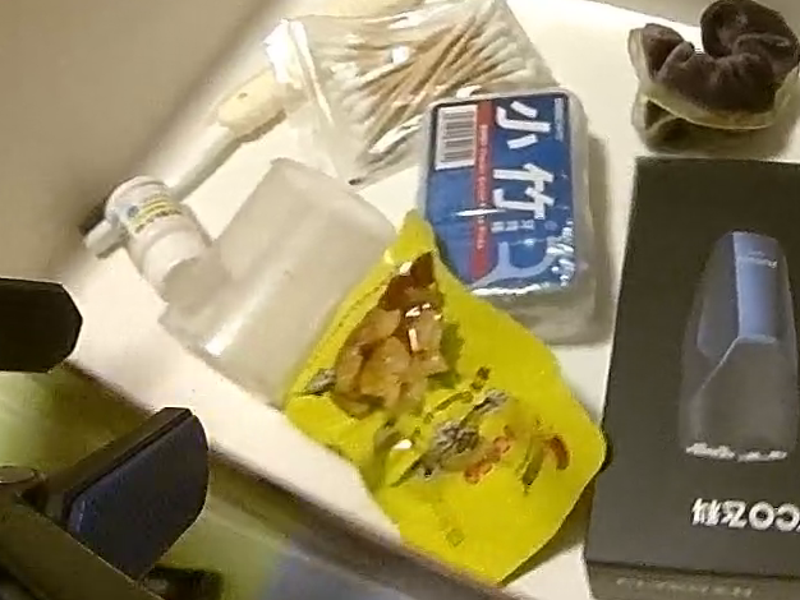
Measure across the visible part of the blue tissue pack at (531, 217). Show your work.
True size ≈ 4.9 cm
Edges: (430, 230), (590, 210)
Apparent size = sqrt((590 - 430)^2 + (230 - 210)^2) = 161 px
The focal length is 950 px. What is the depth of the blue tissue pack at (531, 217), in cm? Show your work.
Distance = focal length * true size / apparent size = 950 * 4.9 / 161 = 28.9 cm
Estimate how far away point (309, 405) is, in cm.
28.0
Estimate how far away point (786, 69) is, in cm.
31.1
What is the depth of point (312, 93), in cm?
34.4
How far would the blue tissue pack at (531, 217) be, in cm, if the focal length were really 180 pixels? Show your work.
Distance = focal length * true size / apparent size = 180 * 4.9 / 161 = 5.5 cm
